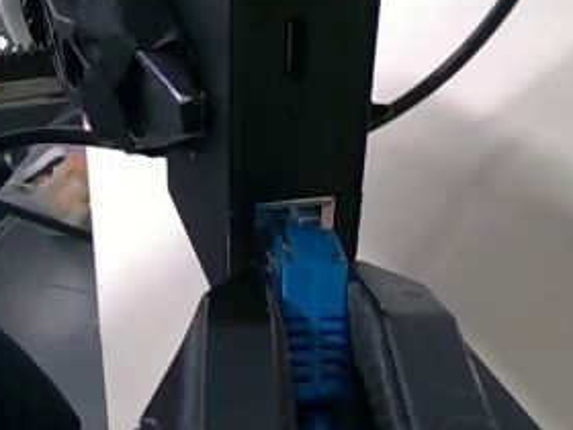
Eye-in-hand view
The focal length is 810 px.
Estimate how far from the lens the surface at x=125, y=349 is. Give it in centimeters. 31.0 centimeters
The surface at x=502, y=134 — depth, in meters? 0.282 meters
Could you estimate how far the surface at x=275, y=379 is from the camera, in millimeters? 70 millimeters
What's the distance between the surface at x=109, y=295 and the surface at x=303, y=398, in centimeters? 28.8 centimeters
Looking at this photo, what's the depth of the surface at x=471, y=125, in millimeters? 295 millimeters
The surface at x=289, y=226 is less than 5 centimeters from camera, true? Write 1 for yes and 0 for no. 0
